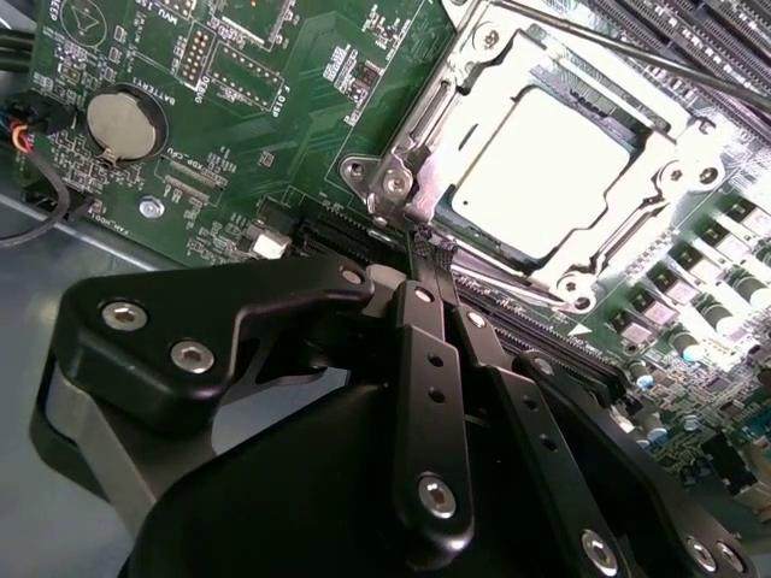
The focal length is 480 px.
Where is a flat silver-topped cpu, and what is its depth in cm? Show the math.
Position in the image: (549, 169)
Edge pixels: (502, 240), (584, 118)
Apparent size = √((584 - 502)² + (240 - 118)²) = 147 px
Real size ≈ 4.2 cm
Depth = focal length × real size / apparent size = 480 × 4.2 / 147 = 13.7 cm
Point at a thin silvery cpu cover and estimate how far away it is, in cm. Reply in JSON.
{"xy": [604, 260], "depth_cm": 15.9}
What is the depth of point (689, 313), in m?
0.174
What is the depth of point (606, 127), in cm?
13.7
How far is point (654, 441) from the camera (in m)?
0.211
